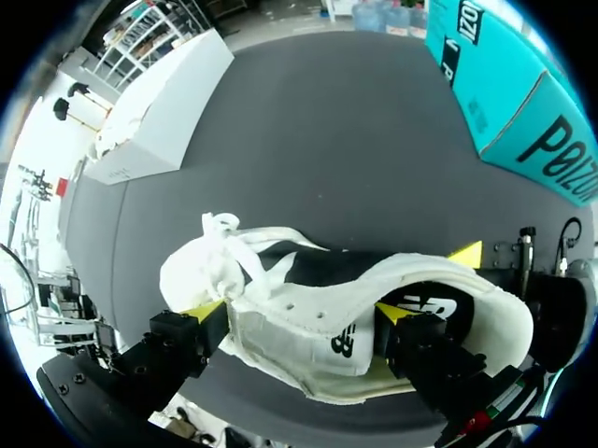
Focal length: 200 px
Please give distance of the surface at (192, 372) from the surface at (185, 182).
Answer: 9.8 inches.
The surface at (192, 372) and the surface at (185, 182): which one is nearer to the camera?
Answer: The surface at (192, 372).
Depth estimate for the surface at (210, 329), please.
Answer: 3.2 inches.
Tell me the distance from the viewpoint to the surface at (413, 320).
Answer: 2.7 inches.
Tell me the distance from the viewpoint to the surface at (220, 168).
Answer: 8.9 inches.
